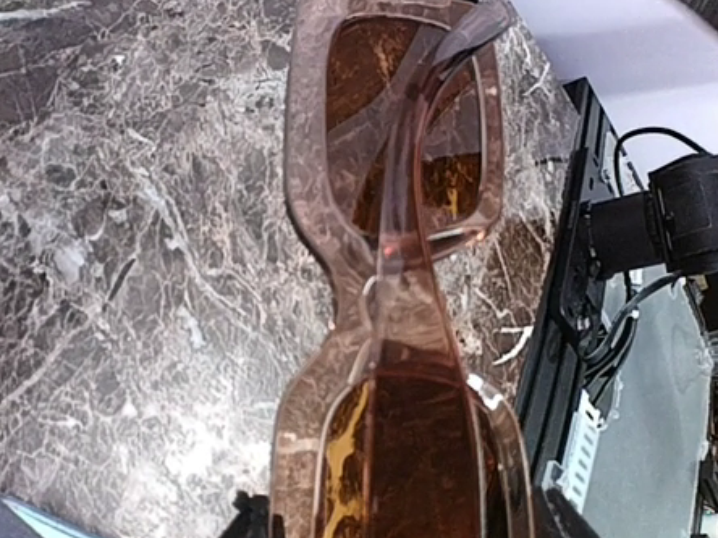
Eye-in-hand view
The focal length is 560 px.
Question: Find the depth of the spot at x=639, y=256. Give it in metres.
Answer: 0.396 metres.

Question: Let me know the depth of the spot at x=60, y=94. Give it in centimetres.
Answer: 16.6 centimetres.

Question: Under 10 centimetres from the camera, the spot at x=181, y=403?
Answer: No.

